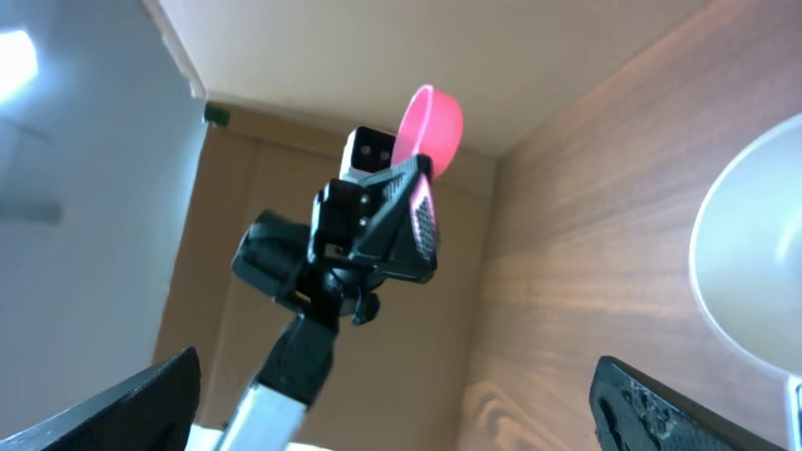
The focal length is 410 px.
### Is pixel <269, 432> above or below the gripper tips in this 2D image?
below

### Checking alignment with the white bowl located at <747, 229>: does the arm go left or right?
right

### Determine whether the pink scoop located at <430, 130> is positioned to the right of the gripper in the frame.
yes

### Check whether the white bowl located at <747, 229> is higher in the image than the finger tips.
yes

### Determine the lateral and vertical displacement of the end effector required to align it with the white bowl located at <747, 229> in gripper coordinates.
27.0 cm to the right, 6.1 cm down

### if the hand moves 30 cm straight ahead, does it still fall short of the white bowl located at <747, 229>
no

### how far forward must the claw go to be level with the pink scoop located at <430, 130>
approximately 20.7 cm

